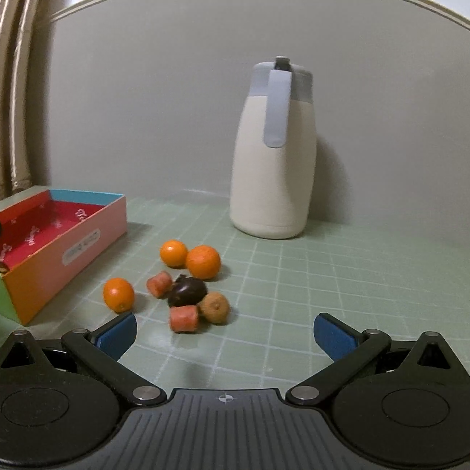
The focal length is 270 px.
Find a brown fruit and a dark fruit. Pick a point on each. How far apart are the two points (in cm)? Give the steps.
Brown fruit: at (214, 307), depth ≈ 23.4 cm
Dark fruit: at (188, 289), depth ≈ 23.5 cm
Gap in the image plane ≈ 2.8 cm
Depth gap = 23.5 - 23.4 = 0.1 cm
Total distance = √(gap in the image plane² + depth gap²) = √(2.8² + 0.1²) = 2.8 cm
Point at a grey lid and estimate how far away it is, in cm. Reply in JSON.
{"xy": [259, 81], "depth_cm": 33.2}
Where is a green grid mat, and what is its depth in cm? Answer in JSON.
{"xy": [334, 289], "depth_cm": 30.1}
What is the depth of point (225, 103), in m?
0.485
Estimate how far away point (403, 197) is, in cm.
46.1
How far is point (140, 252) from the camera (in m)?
0.350
